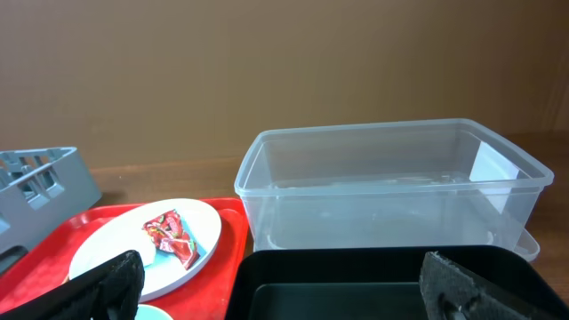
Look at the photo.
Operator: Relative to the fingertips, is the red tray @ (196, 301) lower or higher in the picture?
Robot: lower
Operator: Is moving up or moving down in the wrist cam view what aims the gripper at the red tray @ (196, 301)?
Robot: down
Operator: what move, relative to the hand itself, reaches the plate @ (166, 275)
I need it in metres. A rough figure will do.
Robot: left 0.14; down 0.20; forward 0.18
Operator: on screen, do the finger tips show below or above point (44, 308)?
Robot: above
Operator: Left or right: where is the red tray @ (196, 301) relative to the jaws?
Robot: left
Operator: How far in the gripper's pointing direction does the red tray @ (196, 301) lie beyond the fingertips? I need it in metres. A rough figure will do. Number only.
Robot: 0.15
